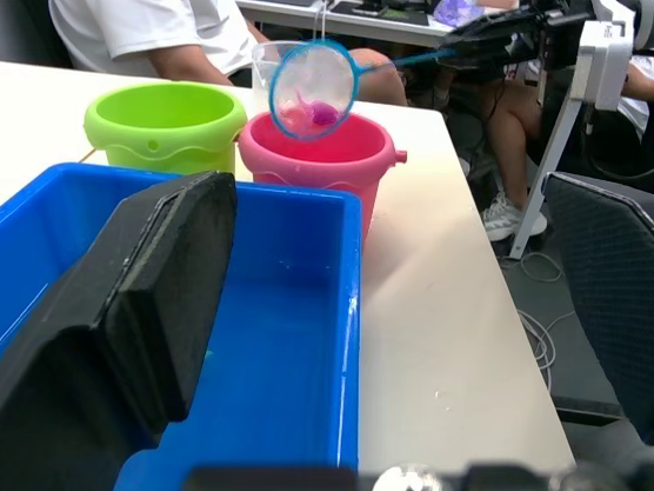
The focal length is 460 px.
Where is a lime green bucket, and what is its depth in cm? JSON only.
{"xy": [148, 111], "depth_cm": 37.5}
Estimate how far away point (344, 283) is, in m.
0.221
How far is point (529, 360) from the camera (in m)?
0.295
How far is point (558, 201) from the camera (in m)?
0.095
